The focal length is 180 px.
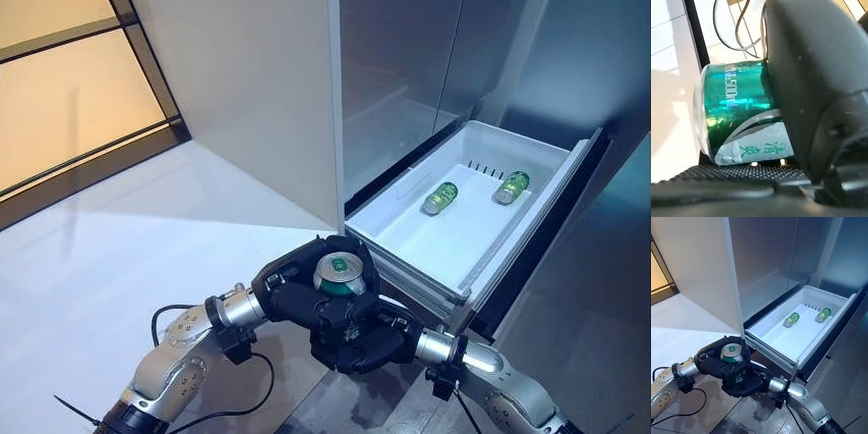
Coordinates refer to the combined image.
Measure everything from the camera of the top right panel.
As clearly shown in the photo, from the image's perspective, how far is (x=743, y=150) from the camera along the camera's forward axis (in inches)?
3.05

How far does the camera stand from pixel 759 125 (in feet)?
0.247

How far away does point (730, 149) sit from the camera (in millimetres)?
78

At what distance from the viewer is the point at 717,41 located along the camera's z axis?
336 mm

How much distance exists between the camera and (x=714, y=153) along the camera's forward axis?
3.09 inches

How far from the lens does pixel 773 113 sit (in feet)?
0.246

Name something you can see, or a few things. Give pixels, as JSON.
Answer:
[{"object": "can", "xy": [733, 118]}]

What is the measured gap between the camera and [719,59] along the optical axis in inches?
12.70

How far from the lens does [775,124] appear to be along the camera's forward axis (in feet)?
0.247
